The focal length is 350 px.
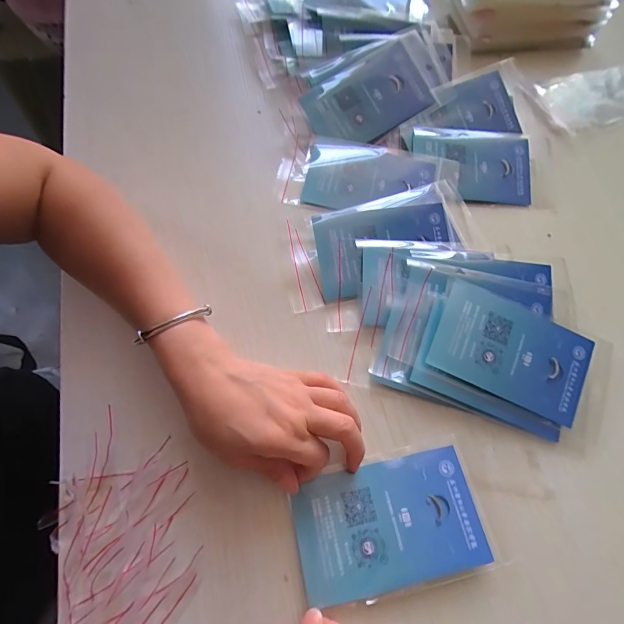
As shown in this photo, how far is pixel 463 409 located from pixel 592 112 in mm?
463

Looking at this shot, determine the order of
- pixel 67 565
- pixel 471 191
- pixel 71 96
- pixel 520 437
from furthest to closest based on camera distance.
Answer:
pixel 71 96 → pixel 471 191 → pixel 520 437 → pixel 67 565

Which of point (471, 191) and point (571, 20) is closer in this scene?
point (471, 191)

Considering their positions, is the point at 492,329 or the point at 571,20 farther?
the point at 571,20

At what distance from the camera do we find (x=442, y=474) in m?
0.28

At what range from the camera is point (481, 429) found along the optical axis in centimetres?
29.9

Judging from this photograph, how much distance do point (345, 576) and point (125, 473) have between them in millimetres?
176

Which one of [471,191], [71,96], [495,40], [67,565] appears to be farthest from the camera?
[71,96]

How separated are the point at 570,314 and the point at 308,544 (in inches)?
11.90

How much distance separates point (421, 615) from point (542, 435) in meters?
0.17

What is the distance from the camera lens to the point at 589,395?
305mm

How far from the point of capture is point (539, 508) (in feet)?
0.92

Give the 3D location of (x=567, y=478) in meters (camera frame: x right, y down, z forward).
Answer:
(0.208, 0.136, 0.288)

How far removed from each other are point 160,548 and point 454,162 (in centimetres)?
45.2

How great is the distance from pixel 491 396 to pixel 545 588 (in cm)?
13.8

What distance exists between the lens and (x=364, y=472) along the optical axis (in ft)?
0.91

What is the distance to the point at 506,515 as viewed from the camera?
0.909 feet

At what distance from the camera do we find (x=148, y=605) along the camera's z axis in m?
0.24

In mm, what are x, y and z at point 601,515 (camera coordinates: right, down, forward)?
(229, 161, 280)

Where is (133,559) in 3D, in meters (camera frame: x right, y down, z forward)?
(-0.124, 0.172, 0.246)

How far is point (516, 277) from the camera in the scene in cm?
33.7

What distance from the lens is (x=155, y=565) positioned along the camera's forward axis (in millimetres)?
244

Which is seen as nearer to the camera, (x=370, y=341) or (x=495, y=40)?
(x=370, y=341)
